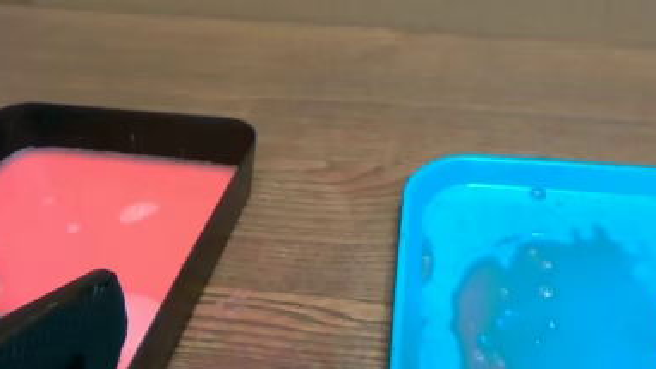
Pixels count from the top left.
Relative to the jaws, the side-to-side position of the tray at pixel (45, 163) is 238 mm left.
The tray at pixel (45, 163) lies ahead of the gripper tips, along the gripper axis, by 248 mm.
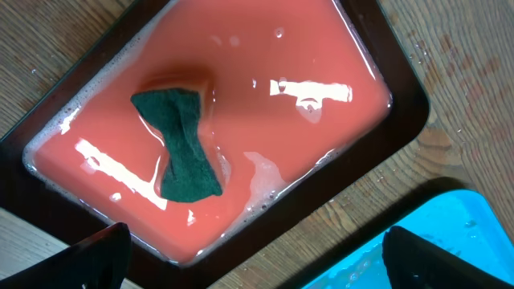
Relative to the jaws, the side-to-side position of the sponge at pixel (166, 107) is 59 mm left.
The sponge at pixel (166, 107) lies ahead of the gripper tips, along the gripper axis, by 93 mm.
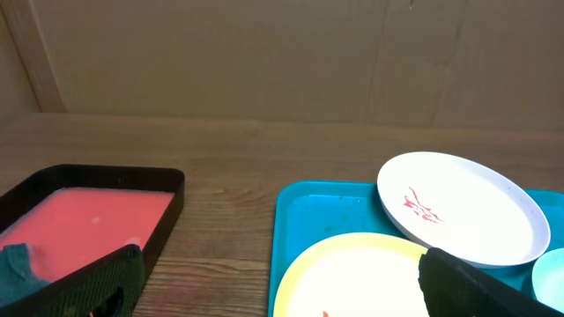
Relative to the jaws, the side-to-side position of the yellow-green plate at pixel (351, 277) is 67 mm right.
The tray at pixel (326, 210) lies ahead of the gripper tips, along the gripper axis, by 228 mm.
